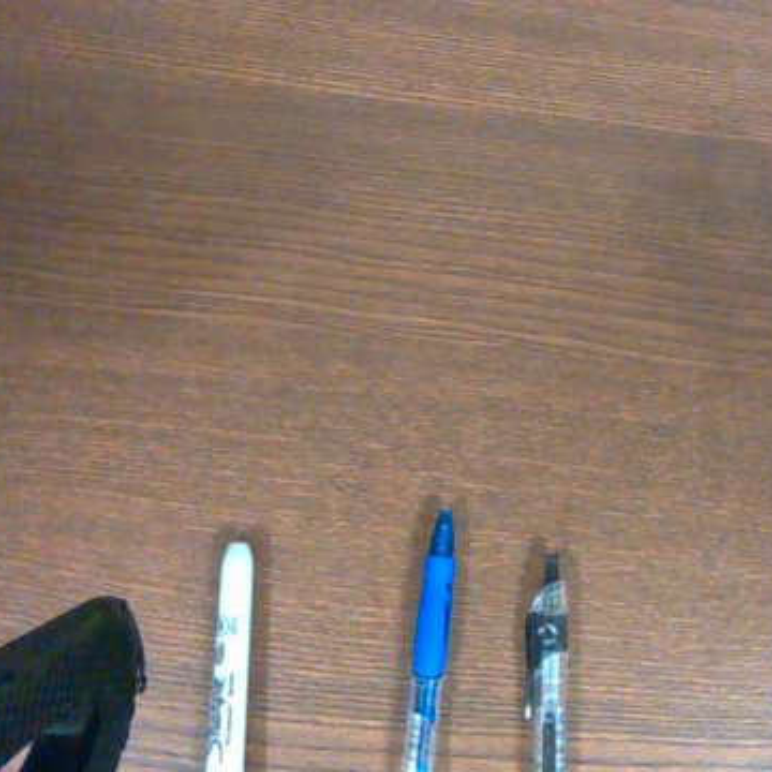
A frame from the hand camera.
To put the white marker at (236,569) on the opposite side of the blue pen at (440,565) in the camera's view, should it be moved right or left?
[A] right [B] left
[A]
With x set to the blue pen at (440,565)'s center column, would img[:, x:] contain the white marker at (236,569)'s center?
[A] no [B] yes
[A]
